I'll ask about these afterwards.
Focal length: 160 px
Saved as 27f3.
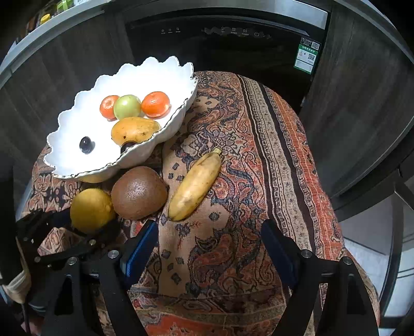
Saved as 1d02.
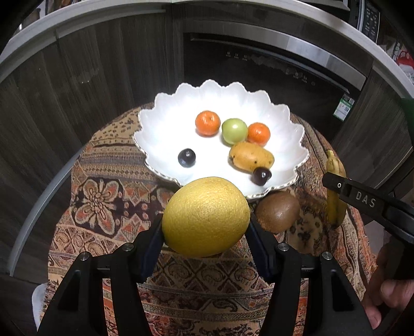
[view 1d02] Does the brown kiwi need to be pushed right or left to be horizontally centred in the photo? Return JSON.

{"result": "left"}

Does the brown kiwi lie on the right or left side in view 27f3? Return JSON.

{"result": "left"}

